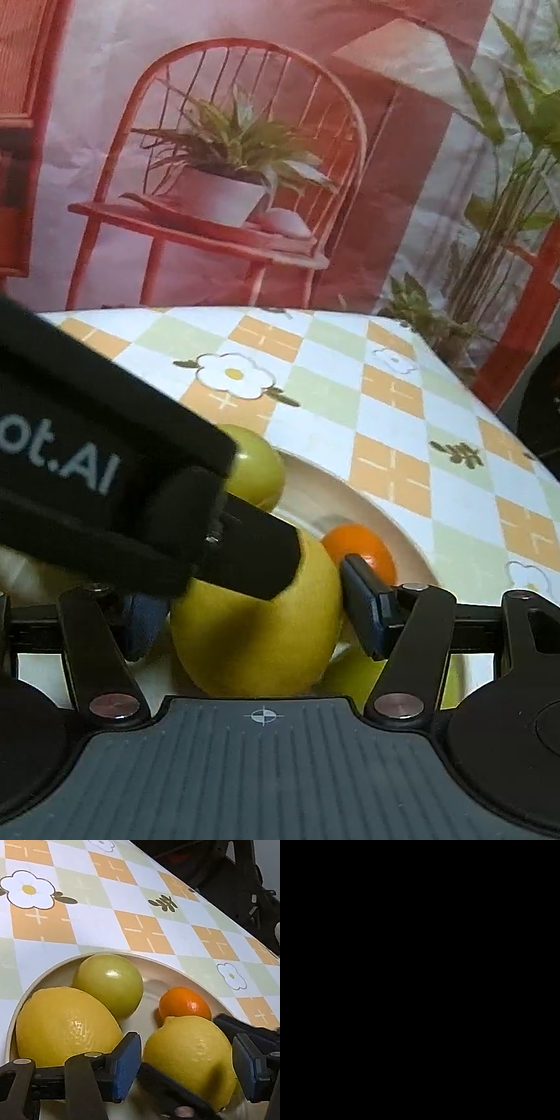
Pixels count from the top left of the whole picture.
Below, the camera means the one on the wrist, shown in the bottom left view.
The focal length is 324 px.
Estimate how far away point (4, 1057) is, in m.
0.16
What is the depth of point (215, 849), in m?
1.14
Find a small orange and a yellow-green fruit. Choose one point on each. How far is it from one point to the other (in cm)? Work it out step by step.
Small orange: pixel (185, 1007), depth ≈ 23.6 cm
Yellow-green fruit: pixel (110, 983), depth ≈ 19.4 cm
Offset in the image plane ≈ 5.0 cm
Depth offset = 23.6 - 19.4 = 4.2 cm
Total distance = √(offset in the image plane² + depth offset²) = √(5.0² + 4.2²) = 6.5 cm
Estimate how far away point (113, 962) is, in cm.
20.2
